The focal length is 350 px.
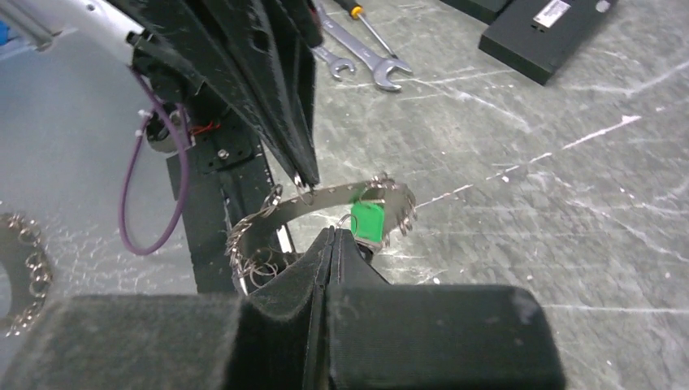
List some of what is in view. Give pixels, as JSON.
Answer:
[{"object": "green tag", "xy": [367, 222]}]

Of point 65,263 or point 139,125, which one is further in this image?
point 139,125

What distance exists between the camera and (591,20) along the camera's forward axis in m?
0.433

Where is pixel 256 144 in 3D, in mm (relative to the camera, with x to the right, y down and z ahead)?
(-123, -64, 459)

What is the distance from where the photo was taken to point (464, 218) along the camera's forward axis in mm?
394

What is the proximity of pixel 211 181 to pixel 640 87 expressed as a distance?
0.538 metres

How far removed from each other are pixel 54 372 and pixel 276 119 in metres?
0.153

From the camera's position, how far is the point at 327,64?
49.1 cm

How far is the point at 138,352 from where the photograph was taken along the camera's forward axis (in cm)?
3.1

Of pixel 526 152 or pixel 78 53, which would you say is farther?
pixel 78 53

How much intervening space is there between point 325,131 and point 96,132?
1.101 ft

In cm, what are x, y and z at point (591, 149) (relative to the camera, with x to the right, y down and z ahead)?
(27.6, -5.1, 40.2)

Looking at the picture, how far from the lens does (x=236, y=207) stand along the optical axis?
0.431 metres

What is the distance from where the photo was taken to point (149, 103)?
0.505 metres

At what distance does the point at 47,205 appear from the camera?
0.470 metres

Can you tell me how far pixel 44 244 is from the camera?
1.475ft

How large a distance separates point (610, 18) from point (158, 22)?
0.551 metres

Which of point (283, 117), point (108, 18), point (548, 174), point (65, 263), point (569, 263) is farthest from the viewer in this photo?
point (65, 263)
